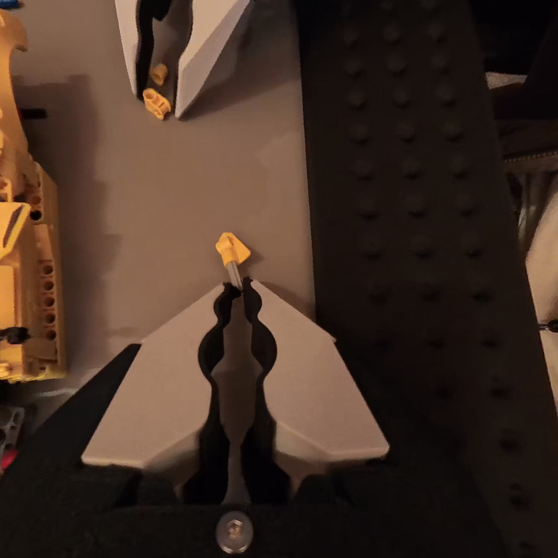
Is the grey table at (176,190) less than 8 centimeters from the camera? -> No.
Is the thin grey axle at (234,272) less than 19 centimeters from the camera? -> Yes.
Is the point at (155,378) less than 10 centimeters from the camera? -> Yes.
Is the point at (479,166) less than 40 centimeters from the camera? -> Yes.
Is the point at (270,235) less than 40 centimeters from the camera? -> Yes.
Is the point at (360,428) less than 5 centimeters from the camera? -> No.
